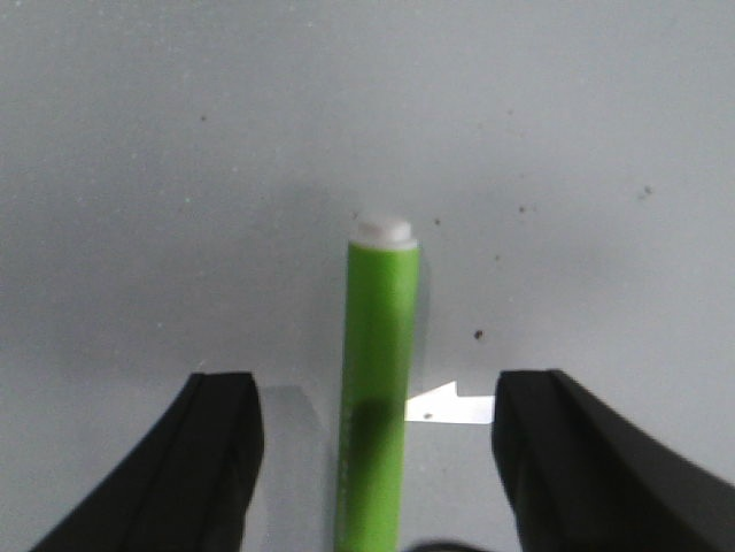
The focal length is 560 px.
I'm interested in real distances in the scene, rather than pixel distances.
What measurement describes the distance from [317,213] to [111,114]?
1.97 inches

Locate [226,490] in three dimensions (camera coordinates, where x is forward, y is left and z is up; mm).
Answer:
(86, 21, -34)

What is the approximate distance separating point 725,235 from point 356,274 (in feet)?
0.294

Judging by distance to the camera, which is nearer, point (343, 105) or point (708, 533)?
point (708, 533)

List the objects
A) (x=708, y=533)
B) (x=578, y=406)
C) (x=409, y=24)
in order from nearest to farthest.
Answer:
(x=708, y=533) → (x=578, y=406) → (x=409, y=24)

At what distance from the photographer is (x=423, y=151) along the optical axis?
131 mm

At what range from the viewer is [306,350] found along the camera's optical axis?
138 millimetres

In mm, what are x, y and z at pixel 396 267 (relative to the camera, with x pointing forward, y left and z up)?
(127, -7, -1)

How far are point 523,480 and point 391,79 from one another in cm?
8.7

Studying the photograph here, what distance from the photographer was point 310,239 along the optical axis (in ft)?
0.438

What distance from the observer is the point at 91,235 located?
131 mm

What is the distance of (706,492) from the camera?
0.237ft

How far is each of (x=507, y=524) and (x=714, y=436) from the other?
5.8 centimetres

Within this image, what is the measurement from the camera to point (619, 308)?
0.459 ft

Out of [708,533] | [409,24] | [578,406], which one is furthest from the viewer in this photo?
[409,24]

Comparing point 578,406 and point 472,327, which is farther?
point 472,327

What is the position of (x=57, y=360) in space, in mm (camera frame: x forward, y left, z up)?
(136, 73, -23)

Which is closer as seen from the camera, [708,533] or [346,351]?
[708,533]

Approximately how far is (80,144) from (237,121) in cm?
3.5

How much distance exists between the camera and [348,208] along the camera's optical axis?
0.435 ft

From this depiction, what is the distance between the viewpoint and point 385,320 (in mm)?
130

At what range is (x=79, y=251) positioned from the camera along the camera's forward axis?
13.2 centimetres
